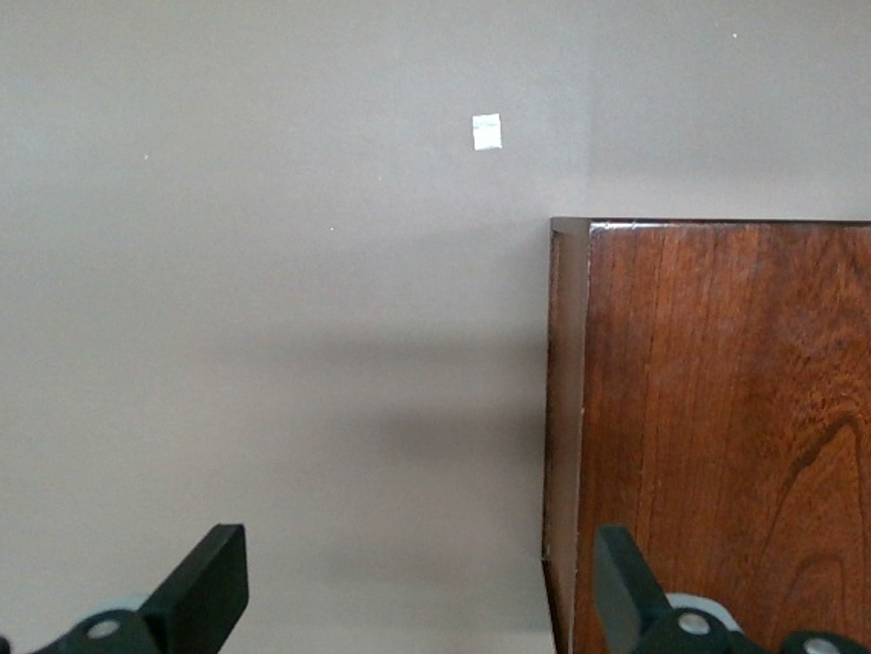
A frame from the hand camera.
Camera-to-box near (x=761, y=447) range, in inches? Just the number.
13.8
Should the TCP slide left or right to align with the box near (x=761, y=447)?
right
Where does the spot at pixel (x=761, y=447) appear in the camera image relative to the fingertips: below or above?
above
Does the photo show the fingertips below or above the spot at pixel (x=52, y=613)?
above
